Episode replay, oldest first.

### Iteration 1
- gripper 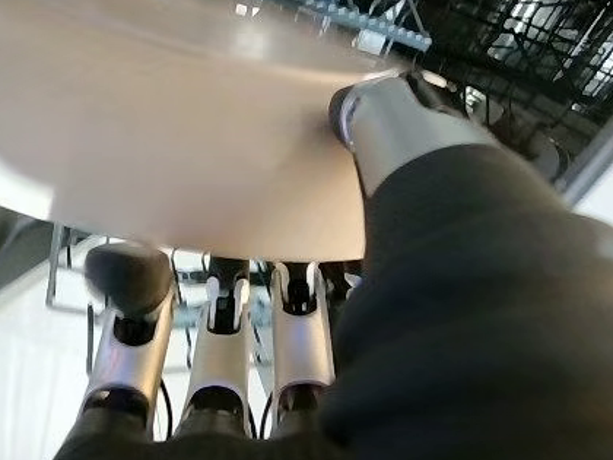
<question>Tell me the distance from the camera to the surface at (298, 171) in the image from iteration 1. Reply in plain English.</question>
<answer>I'd estimate 10.5 centimetres.</answer>

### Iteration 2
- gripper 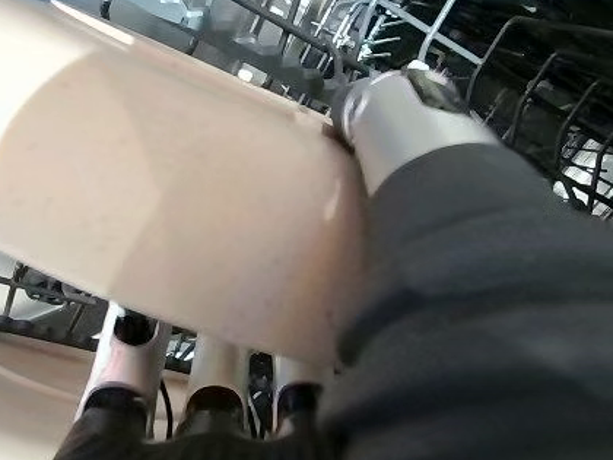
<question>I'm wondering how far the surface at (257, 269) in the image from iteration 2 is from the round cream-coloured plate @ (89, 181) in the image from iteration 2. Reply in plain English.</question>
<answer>Roughly 3.3 centimetres in a straight line.</answer>
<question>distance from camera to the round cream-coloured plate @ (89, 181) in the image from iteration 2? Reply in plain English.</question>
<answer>Its depth is about 7.2 centimetres.</answer>
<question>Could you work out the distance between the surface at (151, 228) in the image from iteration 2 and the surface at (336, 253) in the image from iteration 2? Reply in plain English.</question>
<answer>Just about 3.5 centimetres.</answer>
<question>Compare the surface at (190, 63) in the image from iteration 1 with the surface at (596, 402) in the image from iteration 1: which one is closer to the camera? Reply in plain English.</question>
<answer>The surface at (596, 402) in the image from iteration 1, it seems.</answer>
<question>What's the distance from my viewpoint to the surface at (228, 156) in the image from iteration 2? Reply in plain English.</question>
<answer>About 7.9 centimetres.</answer>
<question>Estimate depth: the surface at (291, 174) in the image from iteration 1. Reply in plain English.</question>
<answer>Maybe 10.5 centimetres.</answer>
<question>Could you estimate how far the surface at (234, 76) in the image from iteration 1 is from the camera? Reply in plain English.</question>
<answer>Approximately 10.3 centimetres.</answer>
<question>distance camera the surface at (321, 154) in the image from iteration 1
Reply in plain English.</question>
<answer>I'd say 10.5 centimetres.</answer>
